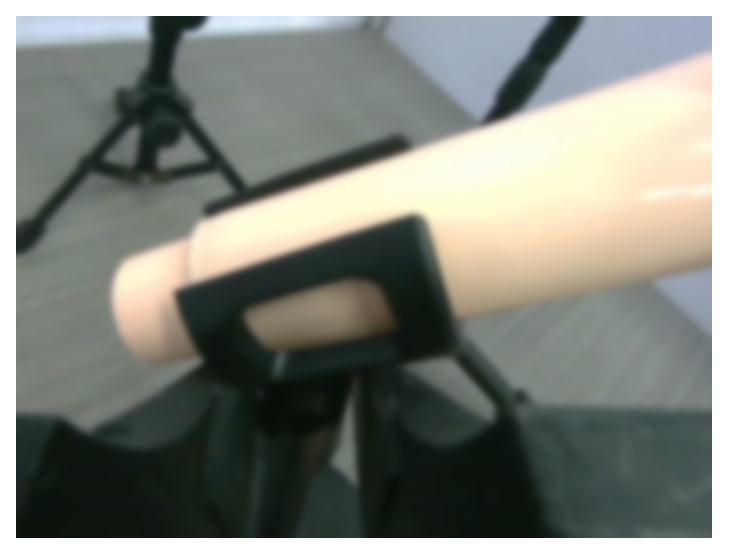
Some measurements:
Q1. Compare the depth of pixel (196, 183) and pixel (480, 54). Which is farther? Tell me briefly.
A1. Pixel (480, 54), I'd say.

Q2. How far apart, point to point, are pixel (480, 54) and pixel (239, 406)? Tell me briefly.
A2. Looks like 636 millimetres.

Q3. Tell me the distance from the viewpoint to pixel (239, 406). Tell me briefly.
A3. It's roughly 90 millimetres from the lens.

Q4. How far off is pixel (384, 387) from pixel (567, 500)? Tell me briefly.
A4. Around 65 millimetres.

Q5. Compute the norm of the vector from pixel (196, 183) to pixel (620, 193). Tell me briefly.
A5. roughly 346 millimetres

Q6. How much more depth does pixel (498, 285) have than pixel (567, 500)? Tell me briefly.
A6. Pixel (498, 285) sits 48 millimetres further back.

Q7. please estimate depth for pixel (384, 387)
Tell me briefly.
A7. Estimated at 96 millimetres.

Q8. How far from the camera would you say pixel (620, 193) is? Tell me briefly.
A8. About 73 millimetres.

